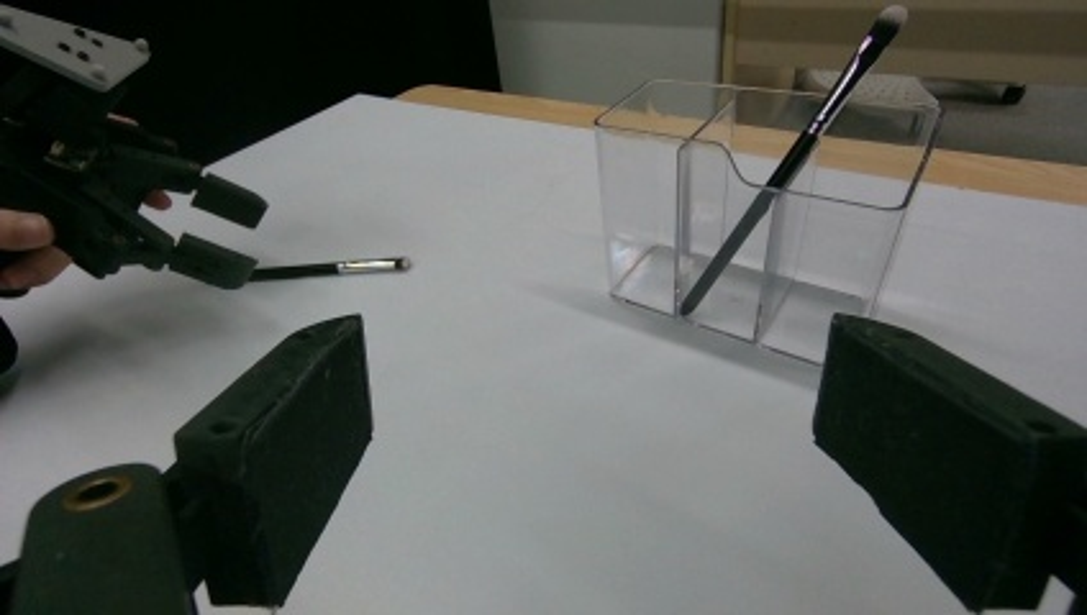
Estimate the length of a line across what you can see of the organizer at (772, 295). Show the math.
Actual size ≈ 12.5 cm
Edge pixels: (603, 208), (899, 235)
Apparent size = sqrt((899 - 603)^2 + (235 - 208)^2) = 297 px
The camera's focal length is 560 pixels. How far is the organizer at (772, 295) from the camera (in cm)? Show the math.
Depth = focal length * actual size / apparent size = 560 * 12.5 / 297 = 23.6 cm
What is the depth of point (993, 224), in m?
0.313
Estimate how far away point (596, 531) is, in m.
0.209
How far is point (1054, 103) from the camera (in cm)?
160.3
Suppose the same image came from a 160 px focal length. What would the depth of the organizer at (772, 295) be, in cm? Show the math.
Depth = focal length * actual size / apparent size = 160 * 12.5 / 297 = 6.7 cm
